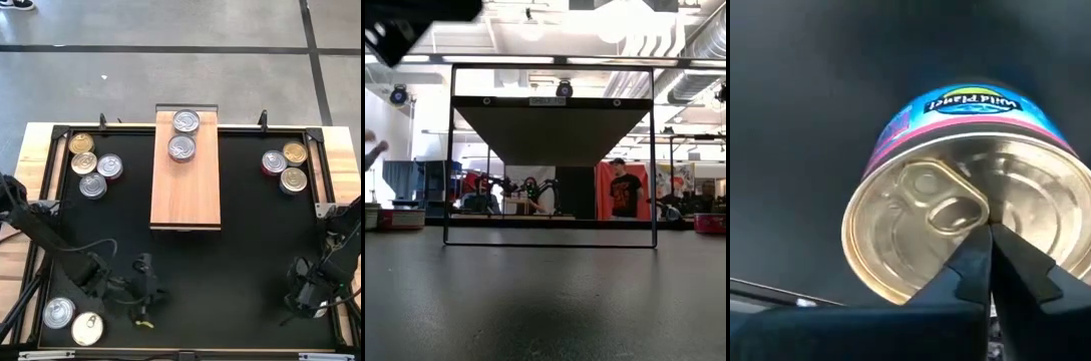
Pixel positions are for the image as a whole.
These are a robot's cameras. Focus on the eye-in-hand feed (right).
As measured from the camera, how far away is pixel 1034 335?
57 mm

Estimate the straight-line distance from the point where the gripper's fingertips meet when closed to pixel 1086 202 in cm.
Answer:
3.3

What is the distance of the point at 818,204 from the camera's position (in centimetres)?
16.3

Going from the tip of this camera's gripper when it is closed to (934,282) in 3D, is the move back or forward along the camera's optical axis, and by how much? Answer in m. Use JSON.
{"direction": "back", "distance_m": 0.039}

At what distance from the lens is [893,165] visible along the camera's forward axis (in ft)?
0.31

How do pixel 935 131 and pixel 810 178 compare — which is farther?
pixel 810 178

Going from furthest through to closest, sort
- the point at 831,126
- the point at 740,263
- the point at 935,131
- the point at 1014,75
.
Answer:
the point at 740,263, the point at 831,126, the point at 1014,75, the point at 935,131

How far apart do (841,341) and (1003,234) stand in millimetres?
64

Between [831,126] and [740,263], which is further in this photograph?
[740,263]

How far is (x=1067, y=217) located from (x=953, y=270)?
0.05 meters

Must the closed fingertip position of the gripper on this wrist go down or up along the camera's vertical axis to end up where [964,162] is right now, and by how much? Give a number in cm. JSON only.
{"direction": "up", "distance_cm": 2.4}

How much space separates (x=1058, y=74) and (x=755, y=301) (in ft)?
0.70

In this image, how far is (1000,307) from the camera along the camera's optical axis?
8.3 cm

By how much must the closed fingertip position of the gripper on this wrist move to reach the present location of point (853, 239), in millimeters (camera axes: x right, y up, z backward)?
(-45, 0, -1)

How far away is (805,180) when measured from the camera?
15.4 cm

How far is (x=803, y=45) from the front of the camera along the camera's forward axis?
0.12 metres

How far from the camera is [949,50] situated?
11.3 centimetres

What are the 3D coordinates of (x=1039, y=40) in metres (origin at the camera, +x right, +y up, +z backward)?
(0.044, 0.048, -0.106)

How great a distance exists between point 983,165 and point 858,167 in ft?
0.22

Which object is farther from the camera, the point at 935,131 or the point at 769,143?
the point at 769,143

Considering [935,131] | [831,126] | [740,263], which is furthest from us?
[740,263]

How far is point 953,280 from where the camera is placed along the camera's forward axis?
0.219 ft

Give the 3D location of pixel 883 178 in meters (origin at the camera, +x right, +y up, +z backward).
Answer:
(-0.008, 0.001, -0.097)

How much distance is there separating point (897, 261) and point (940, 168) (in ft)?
0.12

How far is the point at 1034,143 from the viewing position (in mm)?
90

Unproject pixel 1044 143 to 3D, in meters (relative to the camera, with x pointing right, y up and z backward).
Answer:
(0.039, 0.011, -0.089)

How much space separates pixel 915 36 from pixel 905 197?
55 mm
